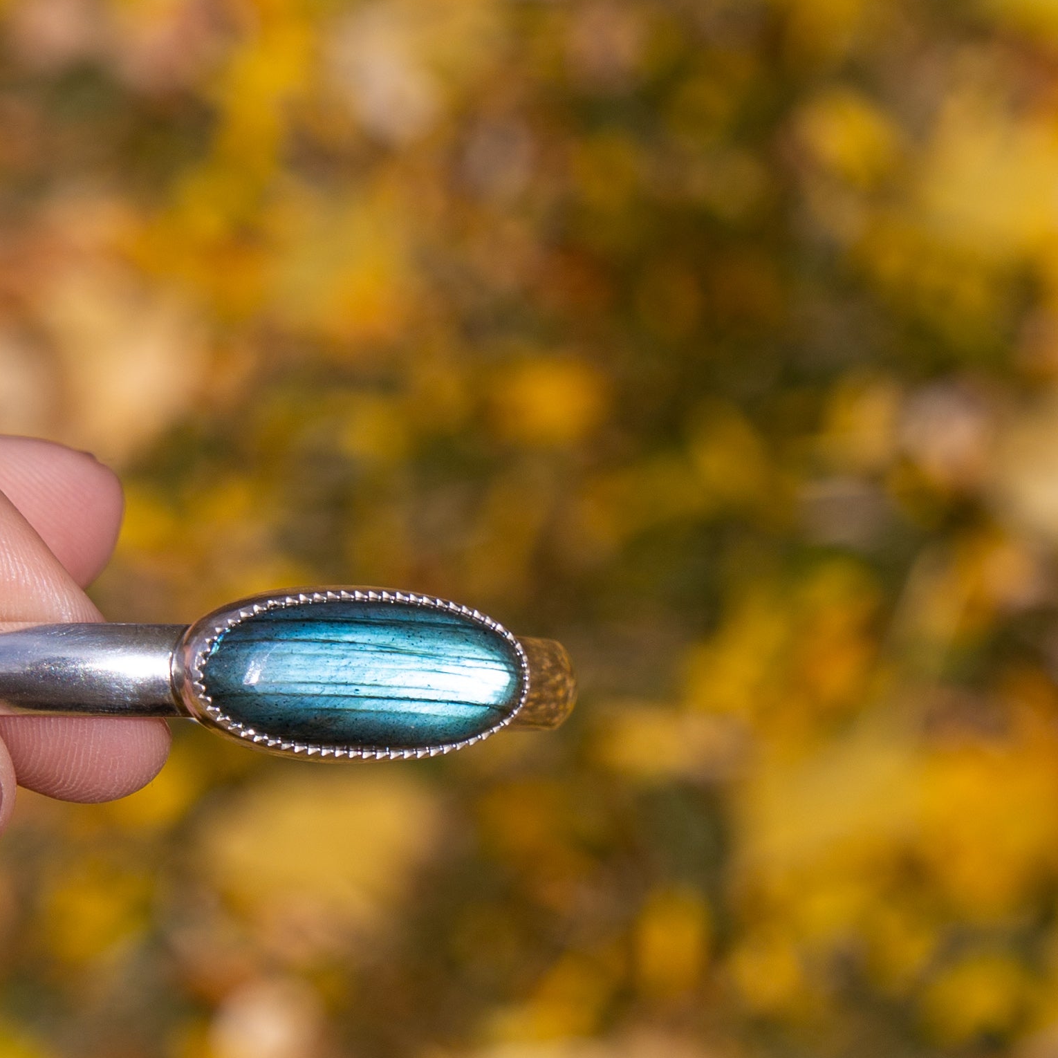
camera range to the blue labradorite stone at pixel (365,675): 14 cm
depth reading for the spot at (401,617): 15 cm
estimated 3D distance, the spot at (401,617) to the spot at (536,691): 1 cm
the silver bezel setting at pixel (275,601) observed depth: 15 cm
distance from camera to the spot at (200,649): 15 cm
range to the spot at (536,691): 15 cm
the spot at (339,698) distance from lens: 14 cm
